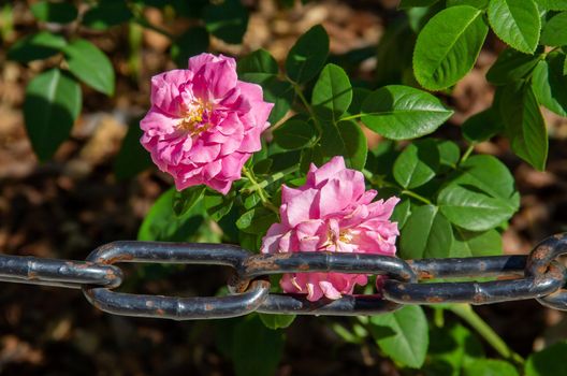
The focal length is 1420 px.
**Question:** Looking at this picture, how long is the shaded leaf at pixel (524, 125) in meters?
**Answer:** Somewhere around 0.053 meters.

**Question:** What would the weathered metal link at pixel (173, 302) measure tip to tip in meters?
**Answer:** Around 0.088 meters, longest side.

**Question:** The pink rose at pixel (331, 227): how wide in meters?
**Answer:** The pink rose at pixel (331, 227): about 0.068 meters.

**Question:** Estimate how far from the lens the shaded leaf at pixel (524, 125) is. Use meters.
**Answer:** Close to 0.828 meters.

**Question:** is the weathered metal link at pixel (173, 302) over 0.07 meters wide
Write 1 for yes and 0 for no.
**Answer:** 0

**Question:** I'd like to know the width of the rose flower center at pixel (195, 118). Use meters.
**Answer:** Roughly 0.018 meters.

